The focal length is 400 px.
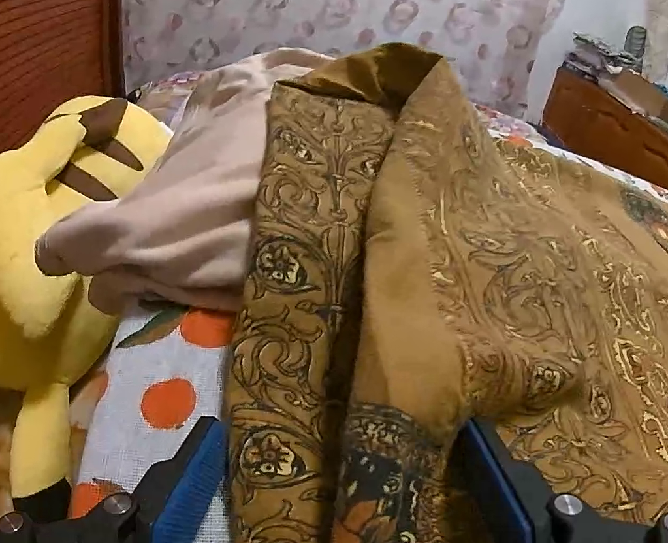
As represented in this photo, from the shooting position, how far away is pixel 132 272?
0.14 metres

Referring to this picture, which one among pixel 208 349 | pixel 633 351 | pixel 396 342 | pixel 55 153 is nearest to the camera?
pixel 396 342

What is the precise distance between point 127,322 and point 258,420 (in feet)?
0.24

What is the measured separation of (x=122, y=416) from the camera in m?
0.11

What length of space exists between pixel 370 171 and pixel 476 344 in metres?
0.10

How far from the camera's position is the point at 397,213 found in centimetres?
15.1

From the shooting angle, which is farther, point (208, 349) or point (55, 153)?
point (55, 153)

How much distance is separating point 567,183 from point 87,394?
46.3cm

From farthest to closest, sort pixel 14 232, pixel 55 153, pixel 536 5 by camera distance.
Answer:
1. pixel 536 5
2. pixel 55 153
3. pixel 14 232

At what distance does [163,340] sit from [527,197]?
210 millimetres

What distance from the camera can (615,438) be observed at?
11.9cm

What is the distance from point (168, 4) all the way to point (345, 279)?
81.55 inches

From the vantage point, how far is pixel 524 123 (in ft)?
4.39

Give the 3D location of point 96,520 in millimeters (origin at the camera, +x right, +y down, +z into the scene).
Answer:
(-49, 48, 59)

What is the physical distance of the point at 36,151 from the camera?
0.30 metres

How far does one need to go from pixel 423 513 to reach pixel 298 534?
3.3 cm

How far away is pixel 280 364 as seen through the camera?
0.12 meters

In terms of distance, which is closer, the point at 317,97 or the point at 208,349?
the point at 208,349

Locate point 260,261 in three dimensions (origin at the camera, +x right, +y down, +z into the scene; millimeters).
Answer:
(-25, -4, 138)

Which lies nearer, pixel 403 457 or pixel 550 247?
pixel 403 457

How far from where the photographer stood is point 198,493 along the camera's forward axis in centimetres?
8.5

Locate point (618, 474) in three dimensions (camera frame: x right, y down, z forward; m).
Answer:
(0.104, 0.069, 0.105)

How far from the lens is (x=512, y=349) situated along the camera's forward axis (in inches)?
4.75
